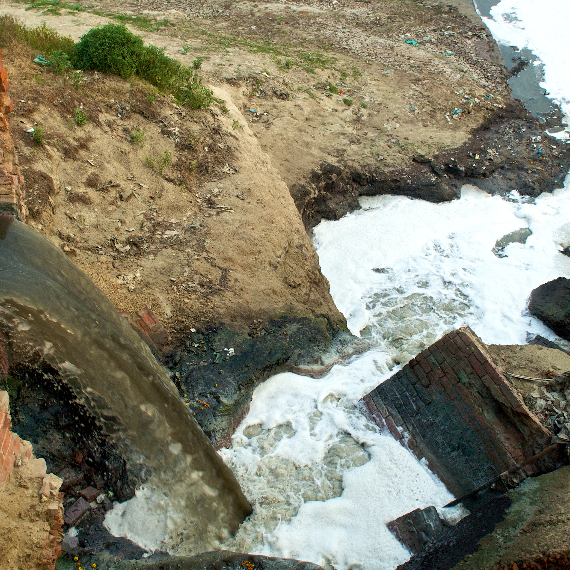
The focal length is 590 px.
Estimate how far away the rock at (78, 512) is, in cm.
427.3
